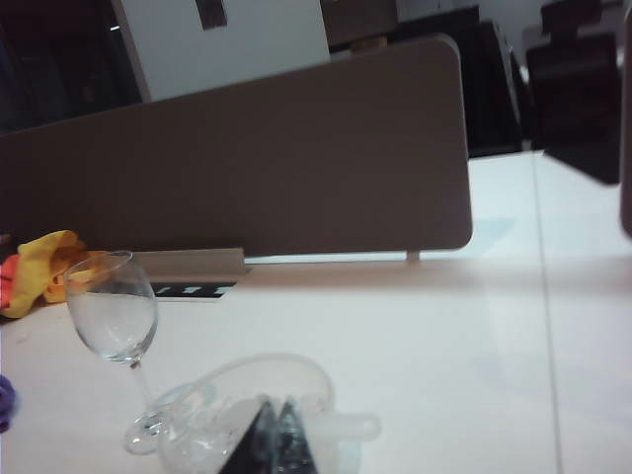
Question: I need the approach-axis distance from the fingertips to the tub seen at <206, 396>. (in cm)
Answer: 23.0 cm

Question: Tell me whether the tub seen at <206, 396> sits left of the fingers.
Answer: yep

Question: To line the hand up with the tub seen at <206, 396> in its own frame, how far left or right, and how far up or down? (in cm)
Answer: left 10.9 cm, down 28.4 cm

